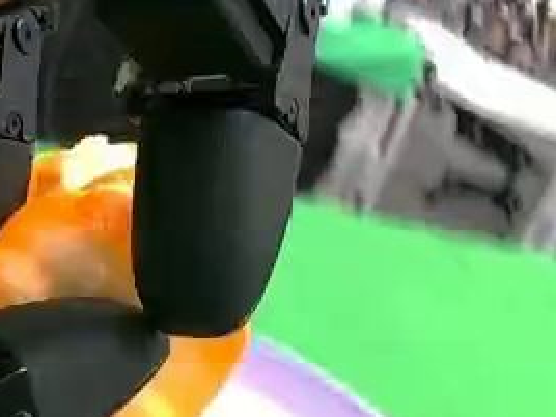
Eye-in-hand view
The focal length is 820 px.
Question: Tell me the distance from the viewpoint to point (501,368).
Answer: about 42.0 cm

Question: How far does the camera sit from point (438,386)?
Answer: about 37.6 cm

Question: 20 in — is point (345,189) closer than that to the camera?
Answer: no

